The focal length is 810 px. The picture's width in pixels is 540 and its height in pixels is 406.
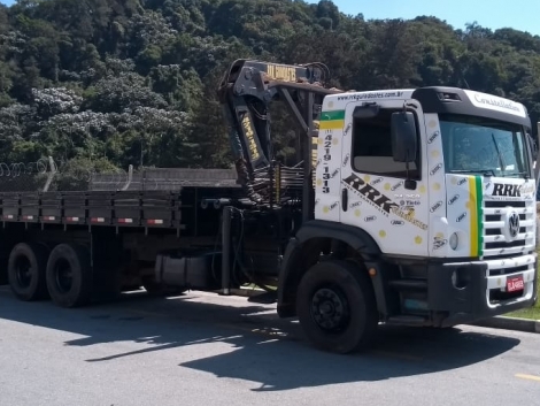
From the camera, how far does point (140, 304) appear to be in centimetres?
1308

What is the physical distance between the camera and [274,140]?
11899mm

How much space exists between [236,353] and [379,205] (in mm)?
2276

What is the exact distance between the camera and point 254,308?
1250 centimetres

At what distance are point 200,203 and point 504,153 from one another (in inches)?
158

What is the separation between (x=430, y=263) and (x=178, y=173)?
41.5ft

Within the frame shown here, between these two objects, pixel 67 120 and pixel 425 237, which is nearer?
pixel 425 237

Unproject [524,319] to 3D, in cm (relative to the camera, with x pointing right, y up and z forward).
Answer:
(322, -147, 1045)

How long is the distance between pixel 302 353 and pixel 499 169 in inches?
113

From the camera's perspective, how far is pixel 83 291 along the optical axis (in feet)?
40.9

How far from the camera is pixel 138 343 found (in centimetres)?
962

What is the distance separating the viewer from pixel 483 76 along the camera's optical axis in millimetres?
51838

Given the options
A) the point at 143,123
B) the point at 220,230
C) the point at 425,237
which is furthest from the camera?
the point at 143,123

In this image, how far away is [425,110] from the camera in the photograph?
823cm

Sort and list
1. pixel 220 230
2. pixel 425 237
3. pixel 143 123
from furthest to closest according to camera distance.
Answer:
pixel 143 123
pixel 220 230
pixel 425 237

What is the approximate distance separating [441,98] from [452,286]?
6.19ft

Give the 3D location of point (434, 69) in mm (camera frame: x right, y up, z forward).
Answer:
(10176, 8233, 50332)

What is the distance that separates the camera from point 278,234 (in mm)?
10241

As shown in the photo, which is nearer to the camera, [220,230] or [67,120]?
[220,230]

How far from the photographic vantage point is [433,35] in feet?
200

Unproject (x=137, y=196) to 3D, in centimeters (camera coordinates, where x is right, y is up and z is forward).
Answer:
(-187, 10, 1144)

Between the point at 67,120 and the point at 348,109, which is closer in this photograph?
the point at 348,109

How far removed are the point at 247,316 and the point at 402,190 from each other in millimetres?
4213
